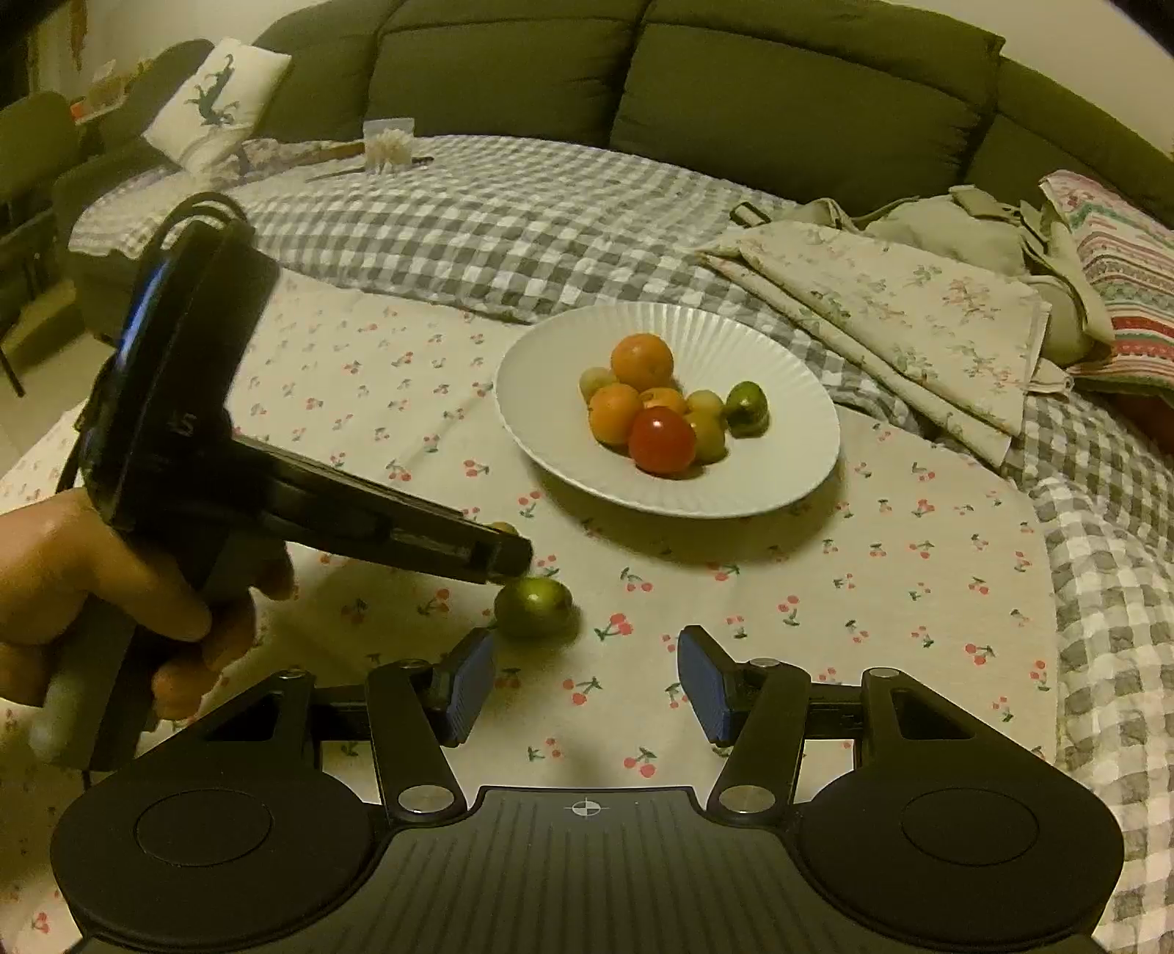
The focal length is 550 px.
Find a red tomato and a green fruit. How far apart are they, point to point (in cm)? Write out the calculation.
Red tomato: pixel (662, 442), depth ≈ 29.3 cm
Green fruit: pixel (536, 604), depth ≈ 23.5 cm
Offset in the image plane ≈ 9.9 cm
Depth offset = 29.3 - 23.5 = 5.8 cm
Distance = √(offset in the image plane² + depth offset²) = √(9.9² + 5.8²) = 11.5 cm
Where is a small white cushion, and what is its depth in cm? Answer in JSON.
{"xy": [218, 107], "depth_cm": 81.5}
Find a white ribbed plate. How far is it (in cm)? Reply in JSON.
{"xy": [776, 468], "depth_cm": 30.1}
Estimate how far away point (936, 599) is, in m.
0.258
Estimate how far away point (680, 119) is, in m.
0.701
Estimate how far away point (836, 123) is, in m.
0.598
